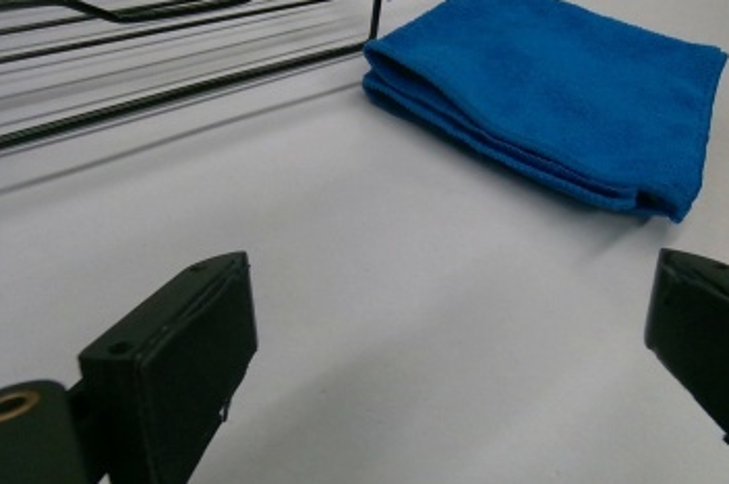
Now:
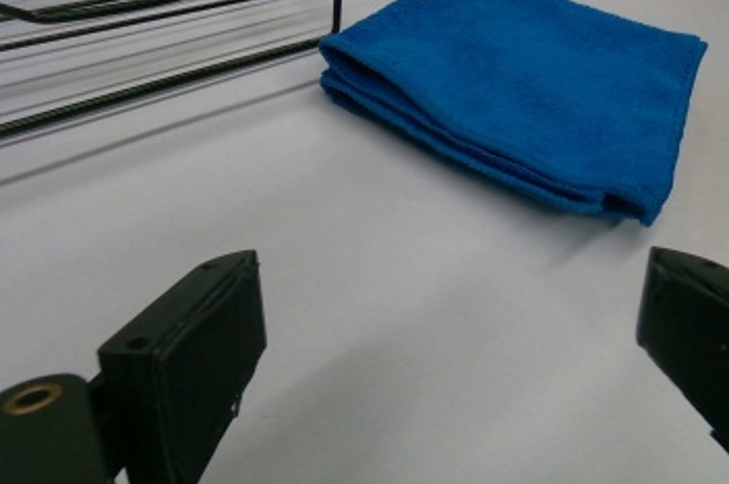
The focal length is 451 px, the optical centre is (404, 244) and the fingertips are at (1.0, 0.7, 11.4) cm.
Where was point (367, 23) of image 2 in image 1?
[406, 30]
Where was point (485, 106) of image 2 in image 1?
[519, 109]
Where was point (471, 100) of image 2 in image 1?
[506, 103]
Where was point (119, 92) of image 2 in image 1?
[166, 92]
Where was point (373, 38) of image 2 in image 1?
[412, 43]
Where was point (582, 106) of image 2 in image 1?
[611, 110]
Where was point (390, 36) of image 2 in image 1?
[427, 42]
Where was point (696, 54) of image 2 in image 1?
[718, 65]
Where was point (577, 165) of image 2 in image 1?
[609, 164]
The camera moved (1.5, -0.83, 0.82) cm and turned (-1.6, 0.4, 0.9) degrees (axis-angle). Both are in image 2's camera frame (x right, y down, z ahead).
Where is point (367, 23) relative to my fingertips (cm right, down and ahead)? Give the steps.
In image 1: (406, 30)
Lens distortion: small
With the camera's turn undone = (406, 30) rotated by (1.6, -0.4, -0.9) degrees = (399, 14)
Shift in x = 399 - 367 = 32 px
Pixels from centre = 399 - 404 = -5 px
Depth = (focal length * move right - pixels from centre * move ahead) / shift = (451 * 1.5 - (-5) * 0.82) / 32 = (676.5 - (-4.1)) / 32 = 680.6 / 32 = 21.3 cm
Right of the camera = (x - centre x) * depth / focal length = (367 - 404) * 21.3 / 451 = -1.7 cm
Down from the camera = (y - centre y) * depth / focal length = (23 - 244) * 21.3 / 451 = -10.4 cm
From the fingertips = (right, down, depth) - fingertips = (-1.7, -10.4, 21.3) - (1.0, 0.7, 11.4) = (-2.7, -11.1, 9.9) cm
Is that point where the fingertips would close? no
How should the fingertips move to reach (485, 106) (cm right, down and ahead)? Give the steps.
In image 1: (519, 109)
Lens distortion: small
With the camera's turn undone = (519, 109) rotated by (1.6, -0.4, -0.9) degrees = (514, 94)
Shift in x = 514 - 485 = 29 px
Pixels from centre = 514 - 404 = 110 px
Depth = (focal length * move right - pixels from centre * move ahead) / shift = (451 * 1.5 - 110 * 0.82) / 29 = (676.5 - 90.2) / 29 = 586.3 / 29 = 20.2 cm
Right of the camera = (x - centre x) * depth / focal length = (485 - 404) * 20.2 / 451 = 3.6 cm
Down from the camera = (y - centre y) * depth / focal length = (106 - 244) * 20.2 / 451 = -6.2 cm
From the fingertips = (right, down, depth) - fingertips = (3.6, -6.2, 20.2) - (1.0, 0.7, 11.4) = (2.6, -6.9, 8.8) cm
Is that point where the fingertips would close? no
